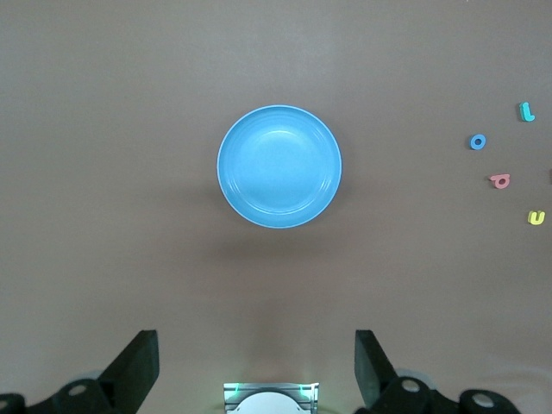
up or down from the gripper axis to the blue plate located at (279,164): up
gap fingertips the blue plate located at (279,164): 405mm
